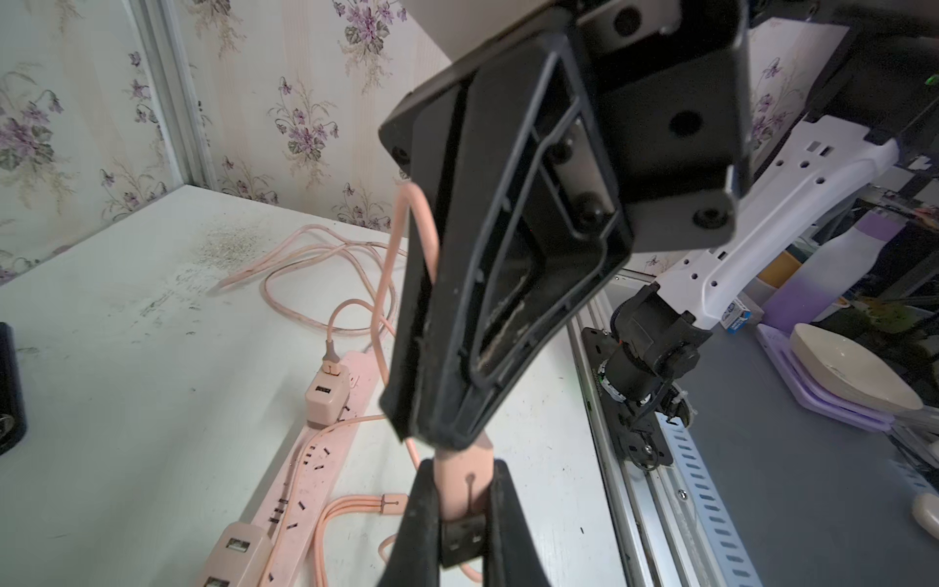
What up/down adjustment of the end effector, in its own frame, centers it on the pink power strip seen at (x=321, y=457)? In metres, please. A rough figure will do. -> The up/down move of the end effector in its own frame that lines it up with the pink power strip seen at (x=321, y=457) is 0.17 metres down.
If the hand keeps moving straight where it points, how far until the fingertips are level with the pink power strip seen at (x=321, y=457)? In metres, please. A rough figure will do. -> Counting only the direction the gripper points, the pink power strip seen at (x=321, y=457) is ahead of the jaw tips by 0.13 metres.
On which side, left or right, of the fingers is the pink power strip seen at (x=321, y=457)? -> The pink power strip seen at (x=321, y=457) is positioned to the gripper's left.
